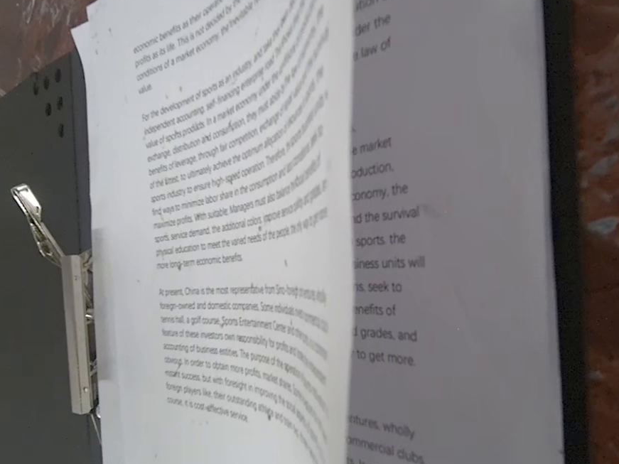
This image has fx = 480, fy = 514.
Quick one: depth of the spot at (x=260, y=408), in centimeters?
Around 17.3 cm.
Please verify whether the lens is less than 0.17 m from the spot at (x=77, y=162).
no
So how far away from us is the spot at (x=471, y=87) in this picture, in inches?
It's roughly 4.8 in from the lens.
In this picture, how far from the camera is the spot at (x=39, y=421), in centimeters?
31.5 cm or so.
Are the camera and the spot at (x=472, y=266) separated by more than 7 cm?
yes
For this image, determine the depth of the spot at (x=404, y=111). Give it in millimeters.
Somewhere near 134 mm.
